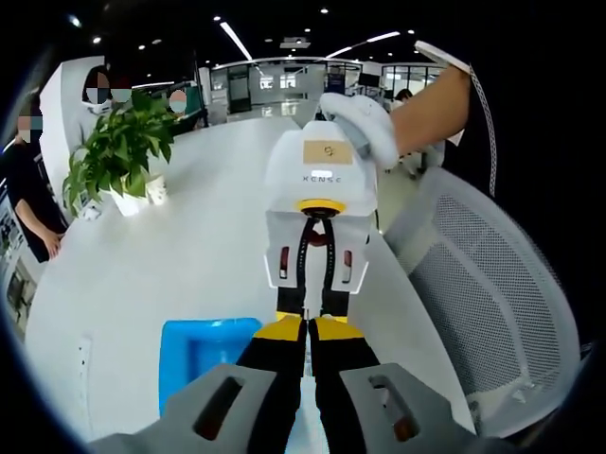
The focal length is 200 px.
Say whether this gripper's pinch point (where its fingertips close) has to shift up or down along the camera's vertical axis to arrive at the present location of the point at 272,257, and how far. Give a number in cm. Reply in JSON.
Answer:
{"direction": "up", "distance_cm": 3.3}

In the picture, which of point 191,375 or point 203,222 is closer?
point 191,375

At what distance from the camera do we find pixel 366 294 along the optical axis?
0.262 meters

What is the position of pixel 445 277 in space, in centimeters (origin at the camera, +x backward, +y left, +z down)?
(-24.7, -21.4, 7.8)

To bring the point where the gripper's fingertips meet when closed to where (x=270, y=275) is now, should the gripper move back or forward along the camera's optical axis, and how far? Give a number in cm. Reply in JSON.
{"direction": "forward", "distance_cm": 4.5}

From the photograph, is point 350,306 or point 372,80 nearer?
point 350,306

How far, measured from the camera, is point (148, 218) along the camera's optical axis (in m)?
0.405

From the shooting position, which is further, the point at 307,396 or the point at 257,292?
the point at 257,292

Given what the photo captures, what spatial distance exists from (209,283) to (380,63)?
6453 millimetres

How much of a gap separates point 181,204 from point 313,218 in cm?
44.2

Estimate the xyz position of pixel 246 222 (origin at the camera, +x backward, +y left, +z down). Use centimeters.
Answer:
(-38.5, 12.0, -0.9)

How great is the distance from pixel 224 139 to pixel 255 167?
499mm

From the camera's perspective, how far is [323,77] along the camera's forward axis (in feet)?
13.978

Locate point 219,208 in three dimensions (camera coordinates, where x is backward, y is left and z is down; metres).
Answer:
(-0.425, 0.201, -0.043)

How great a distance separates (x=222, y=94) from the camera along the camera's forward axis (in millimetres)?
4203

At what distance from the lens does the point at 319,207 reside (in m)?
0.106

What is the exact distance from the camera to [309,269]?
0.300 metres

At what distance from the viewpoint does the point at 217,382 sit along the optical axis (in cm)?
4.2

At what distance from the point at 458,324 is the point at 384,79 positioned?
245.62 inches

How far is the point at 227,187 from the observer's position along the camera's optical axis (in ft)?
1.642

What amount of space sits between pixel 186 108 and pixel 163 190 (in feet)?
3.720

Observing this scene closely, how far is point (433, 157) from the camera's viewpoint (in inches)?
74.15

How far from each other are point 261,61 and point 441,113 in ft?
18.832

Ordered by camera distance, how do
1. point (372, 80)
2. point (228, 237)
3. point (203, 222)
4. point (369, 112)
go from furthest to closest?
point (372, 80) > point (203, 222) > point (228, 237) > point (369, 112)

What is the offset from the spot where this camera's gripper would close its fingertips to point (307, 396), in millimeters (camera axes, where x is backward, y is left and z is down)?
(-43, 3, 126)

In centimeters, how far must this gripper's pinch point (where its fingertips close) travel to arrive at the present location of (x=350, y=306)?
15.3

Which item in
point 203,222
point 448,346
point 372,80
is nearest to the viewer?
point 448,346
